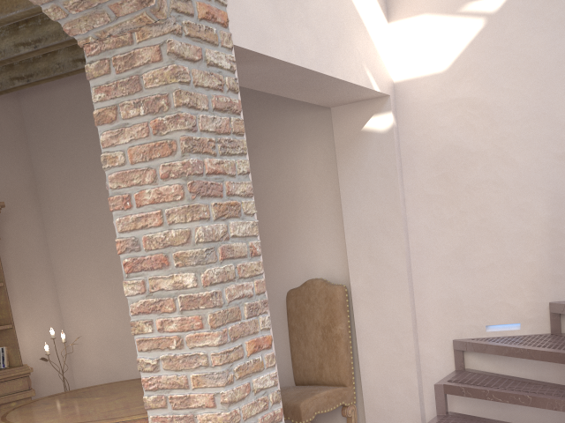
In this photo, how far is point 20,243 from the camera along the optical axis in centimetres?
618

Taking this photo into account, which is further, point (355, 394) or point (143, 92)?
point (355, 394)

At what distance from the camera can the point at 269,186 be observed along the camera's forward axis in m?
5.52

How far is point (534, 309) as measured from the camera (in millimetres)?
4719

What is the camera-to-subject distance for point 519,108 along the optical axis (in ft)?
15.7

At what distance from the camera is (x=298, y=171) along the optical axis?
17.8ft

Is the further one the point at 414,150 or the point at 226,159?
the point at 414,150

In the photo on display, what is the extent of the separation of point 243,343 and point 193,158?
28.2 inches

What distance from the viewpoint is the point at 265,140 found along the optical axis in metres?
5.53

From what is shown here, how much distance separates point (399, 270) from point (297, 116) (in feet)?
3.90

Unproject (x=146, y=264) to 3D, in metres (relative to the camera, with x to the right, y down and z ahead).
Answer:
(-0.52, 0.20, 3.13)

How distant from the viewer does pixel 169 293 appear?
3.10m

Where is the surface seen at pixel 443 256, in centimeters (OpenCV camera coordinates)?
(98, 26, 498)

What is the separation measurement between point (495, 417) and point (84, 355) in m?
3.27

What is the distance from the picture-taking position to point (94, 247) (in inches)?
245

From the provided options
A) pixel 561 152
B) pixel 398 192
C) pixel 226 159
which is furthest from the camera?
pixel 398 192

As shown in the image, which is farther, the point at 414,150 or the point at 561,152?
the point at 414,150

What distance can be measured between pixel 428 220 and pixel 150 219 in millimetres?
2354

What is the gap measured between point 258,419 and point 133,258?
31.2 inches

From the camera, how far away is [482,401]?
485cm

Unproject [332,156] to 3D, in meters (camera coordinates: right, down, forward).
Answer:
(0.32, -0.33, 5.31)

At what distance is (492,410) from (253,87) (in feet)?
7.73

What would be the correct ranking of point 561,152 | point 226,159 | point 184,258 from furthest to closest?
point 561,152, point 226,159, point 184,258
